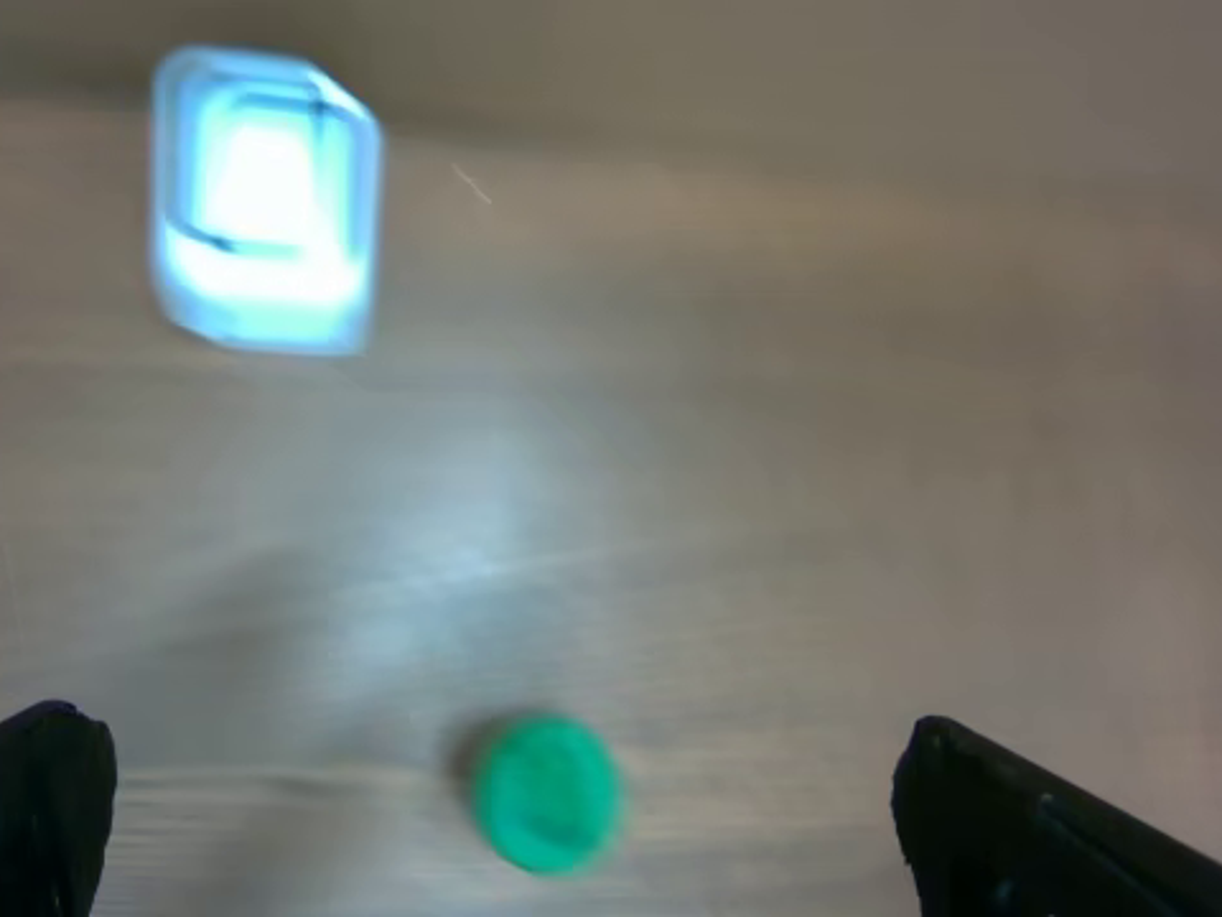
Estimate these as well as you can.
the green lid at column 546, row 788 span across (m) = 0.067
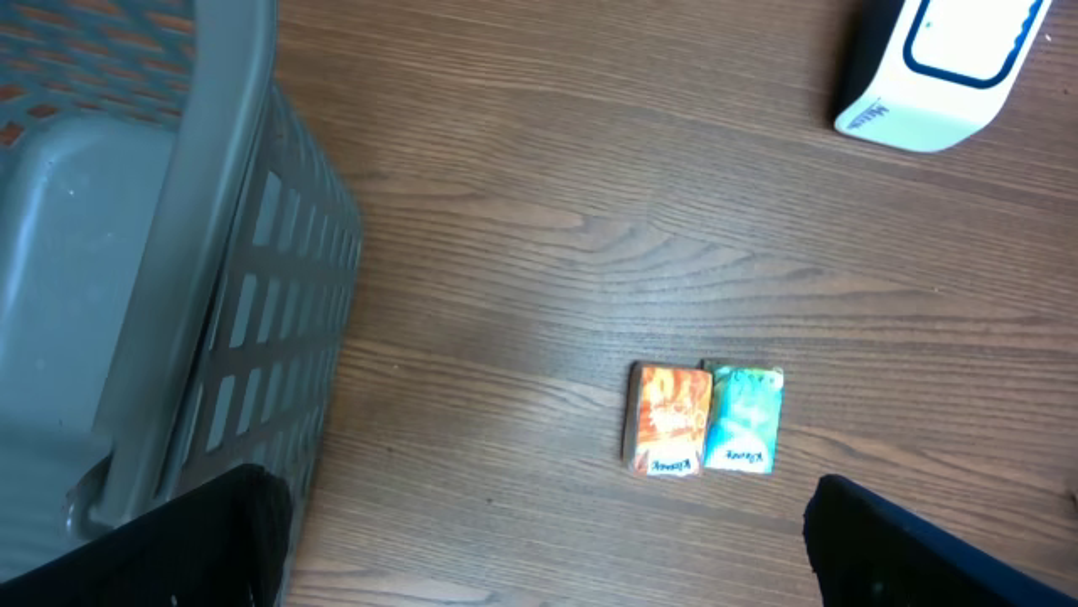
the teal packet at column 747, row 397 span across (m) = 0.048
